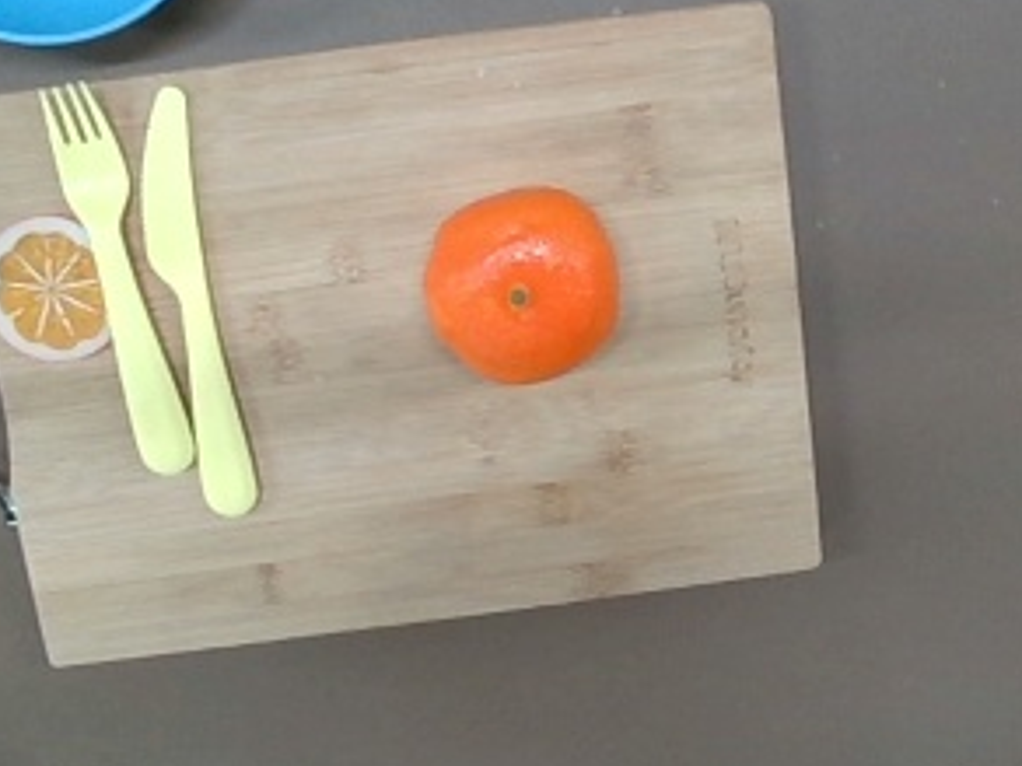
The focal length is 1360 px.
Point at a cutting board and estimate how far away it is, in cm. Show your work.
Pixel: (428, 491)
Edge pixels: (358, 51), (429, 617)
Size in pixels = √((429 - 358)² + (617 - 51)²) = 570 px
Real size ≈ 23.4 cm
Distance = focal length · real size / size in pixels = 1360 · 23.4 / 570 = 55.8 cm
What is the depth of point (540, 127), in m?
0.532
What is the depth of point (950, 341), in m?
0.572
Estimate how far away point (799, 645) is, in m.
0.593
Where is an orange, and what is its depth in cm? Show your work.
Pixel: (519, 274)
Edge pixels: (492, 196), (552, 375)
Size in pixels = √((552 - 492)² + (375 - 196)²) = 189 px
Real size ≈ 7.0 cm
Distance = focal length · real size / size in pixels = 1360 · 7.0 / 189 = 50.4 cm
